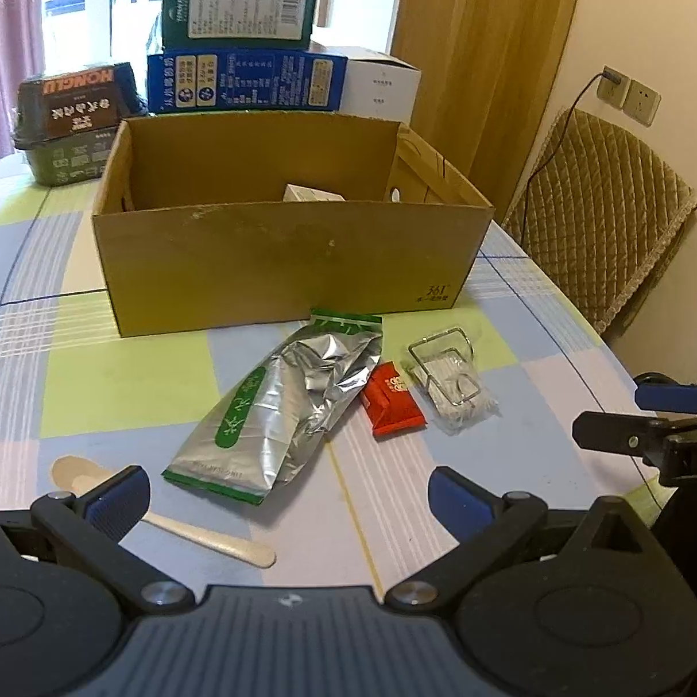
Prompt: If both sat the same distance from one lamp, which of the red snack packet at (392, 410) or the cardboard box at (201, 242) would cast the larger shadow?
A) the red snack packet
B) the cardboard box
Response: B

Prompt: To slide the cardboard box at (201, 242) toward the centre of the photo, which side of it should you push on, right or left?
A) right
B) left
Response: B

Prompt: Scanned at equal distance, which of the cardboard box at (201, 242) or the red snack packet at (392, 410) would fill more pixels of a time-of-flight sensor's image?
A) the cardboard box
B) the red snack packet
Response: A

